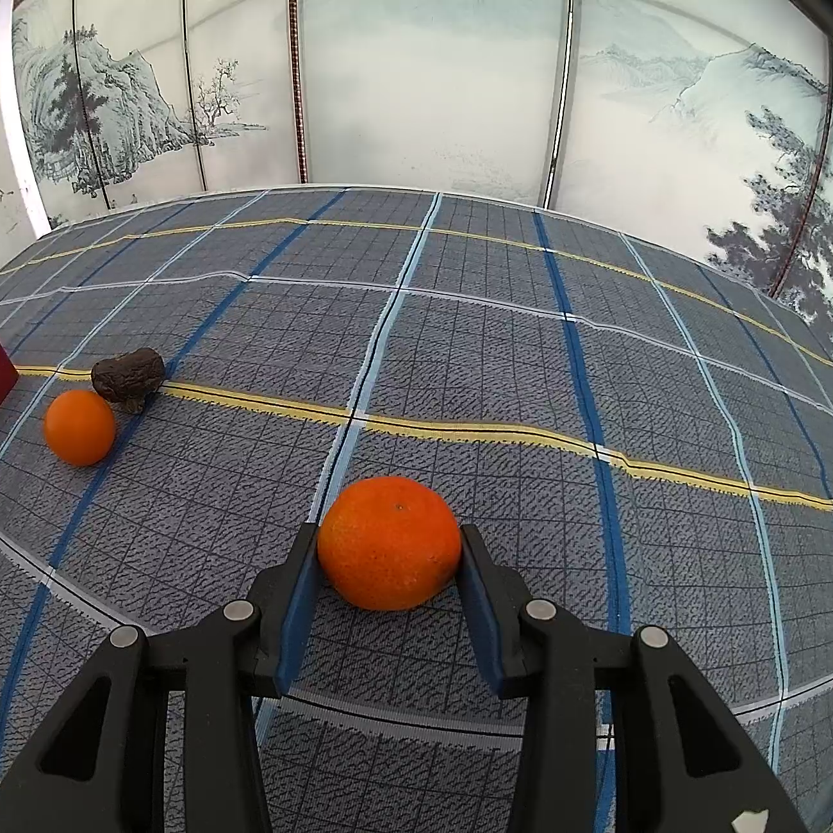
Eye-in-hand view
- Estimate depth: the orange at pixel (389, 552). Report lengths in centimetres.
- 9.5 centimetres or so.
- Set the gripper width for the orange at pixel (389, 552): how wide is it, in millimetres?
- About 38 millimetres across.
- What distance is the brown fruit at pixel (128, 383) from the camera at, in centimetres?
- 14.8 centimetres from the camera.
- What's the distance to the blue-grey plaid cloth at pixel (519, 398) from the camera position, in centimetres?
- It's about 16.9 centimetres away.
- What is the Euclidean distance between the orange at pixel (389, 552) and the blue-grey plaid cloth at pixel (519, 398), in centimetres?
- About 10.5 centimetres.
